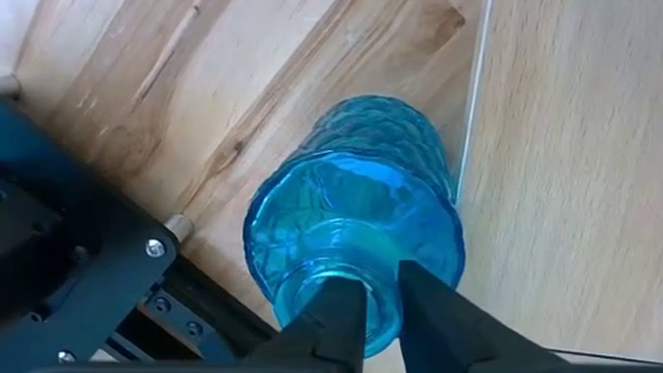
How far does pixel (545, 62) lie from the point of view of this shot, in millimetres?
Roughly 162 millimetres
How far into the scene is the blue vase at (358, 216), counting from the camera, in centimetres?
Roughly 10.6 centimetres
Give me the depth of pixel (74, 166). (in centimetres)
Roughly 20.0 centimetres
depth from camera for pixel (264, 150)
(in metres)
Roughly 0.203 metres
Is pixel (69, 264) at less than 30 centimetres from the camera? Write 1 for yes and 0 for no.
1
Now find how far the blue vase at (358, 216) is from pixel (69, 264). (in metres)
Roughly 0.166 metres
